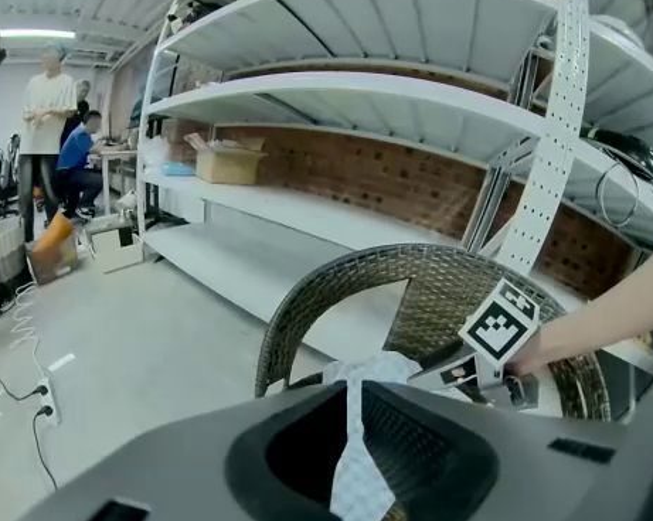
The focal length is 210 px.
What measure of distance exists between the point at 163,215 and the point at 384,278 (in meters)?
2.441

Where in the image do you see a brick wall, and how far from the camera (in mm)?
(393, 174), 1097 mm

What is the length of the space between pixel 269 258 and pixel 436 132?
3.655 ft

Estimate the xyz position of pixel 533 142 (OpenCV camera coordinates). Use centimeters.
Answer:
(54.7, -33.9, 38.9)

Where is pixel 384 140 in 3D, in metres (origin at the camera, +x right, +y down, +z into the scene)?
(0.294, -0.640, 1.033)

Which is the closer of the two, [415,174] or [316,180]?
[415,174]

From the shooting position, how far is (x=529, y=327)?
160 millimetres

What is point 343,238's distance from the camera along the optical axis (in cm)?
61.7

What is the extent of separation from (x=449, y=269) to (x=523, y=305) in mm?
204

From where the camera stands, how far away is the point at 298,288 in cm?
35.4

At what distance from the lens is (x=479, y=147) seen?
63.8 cm

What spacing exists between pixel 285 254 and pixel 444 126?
3.816ft

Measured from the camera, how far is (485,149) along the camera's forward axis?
62.6 centimetres

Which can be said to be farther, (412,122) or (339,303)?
(339,303)

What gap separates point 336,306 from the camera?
100.8 centimetres

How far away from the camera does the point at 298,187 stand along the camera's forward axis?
1.381m

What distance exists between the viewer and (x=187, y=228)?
1577 mm

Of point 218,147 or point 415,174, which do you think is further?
point 415,174
